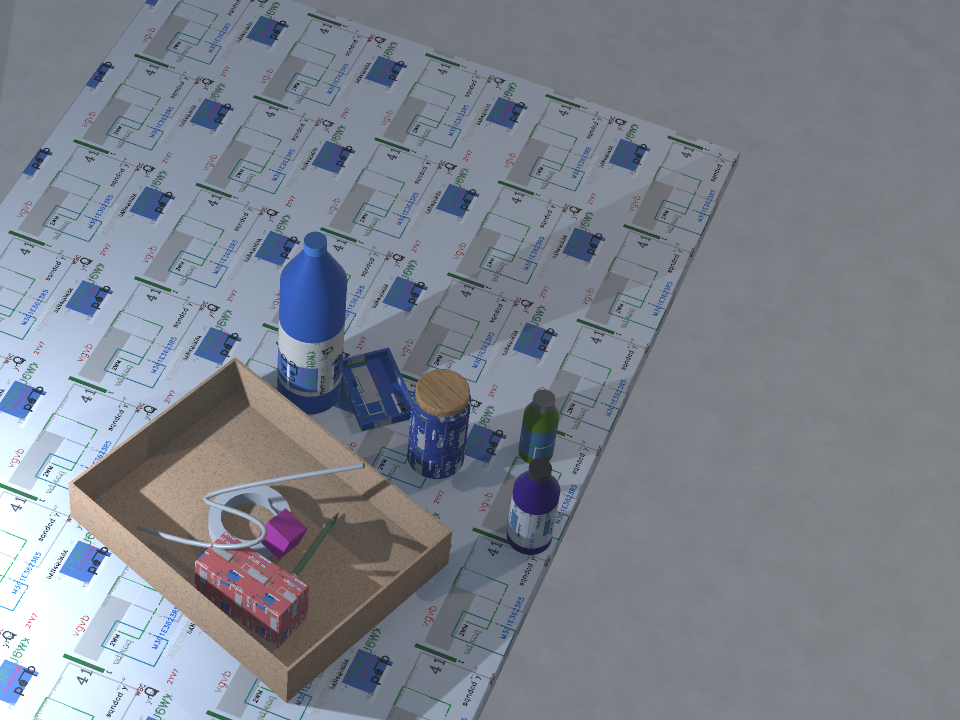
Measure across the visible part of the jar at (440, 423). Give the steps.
True size ≈ 7.6 cm
Endpoints: (410, 421), (467, 426)
Size in the image = sqrt((467 - 410)^2 + (426 - 421)^2) = 57 px
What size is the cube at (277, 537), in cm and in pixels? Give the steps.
True size ≈ 5.3 cm
Endpoints: (267, 548), (296, 519)
Size in the image = sqrt((296 - 267)^2 + (548 - 519)^2) = 41 px
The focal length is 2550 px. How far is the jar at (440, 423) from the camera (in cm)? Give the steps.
Distance from the camera = focal length * true size / size in the image = 2550 * 7.6 / 57 = 340.0 cm
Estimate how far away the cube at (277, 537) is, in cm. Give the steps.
Distance from the camera = focal length * true size / size in the image = 2550 * 5.3 / 41 = 329.6 cm
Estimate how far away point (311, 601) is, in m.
3.296
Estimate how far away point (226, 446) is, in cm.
344.0
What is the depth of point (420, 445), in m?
3.385
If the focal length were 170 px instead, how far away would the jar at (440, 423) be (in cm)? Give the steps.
Distance from the camera = focal length * true size / size in the image = 170 * 7.6 / 57 = 22.7 cm
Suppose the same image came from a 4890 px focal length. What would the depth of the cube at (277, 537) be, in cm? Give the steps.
Distance from the camera = focal length * true size / size in the image = 4890 * 5.3 / 41 = 632.1 cm
